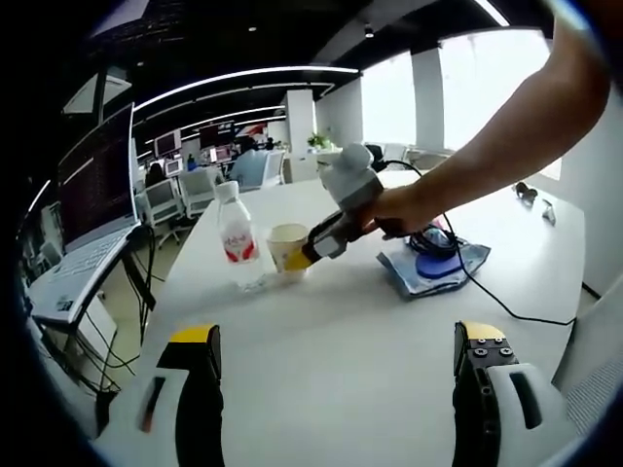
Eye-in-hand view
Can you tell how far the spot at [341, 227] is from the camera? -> Approximately 26.6 cm.
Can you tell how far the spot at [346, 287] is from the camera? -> Approximately 32.0 cm.
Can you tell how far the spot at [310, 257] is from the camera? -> Approximately 28.5 cm.
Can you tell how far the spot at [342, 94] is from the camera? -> Approximately 463.0 cm.
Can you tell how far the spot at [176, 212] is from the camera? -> Approximately 211.7 cm.
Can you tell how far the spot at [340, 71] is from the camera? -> Approximately 375.0 cm.
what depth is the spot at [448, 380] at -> Approximately 15.9 cm.
